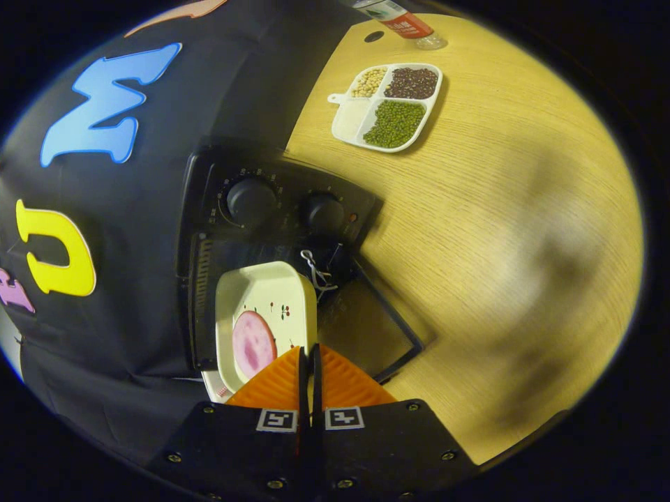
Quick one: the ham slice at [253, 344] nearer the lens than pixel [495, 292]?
no
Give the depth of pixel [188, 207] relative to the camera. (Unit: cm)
Somewhere near 12.8 cm.
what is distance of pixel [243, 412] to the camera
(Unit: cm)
Estimated at 5.6 cm.
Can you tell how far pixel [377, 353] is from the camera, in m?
Depth: 0.169 m.
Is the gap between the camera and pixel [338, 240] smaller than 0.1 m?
no
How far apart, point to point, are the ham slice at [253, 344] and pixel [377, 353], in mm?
I get 110 mm.
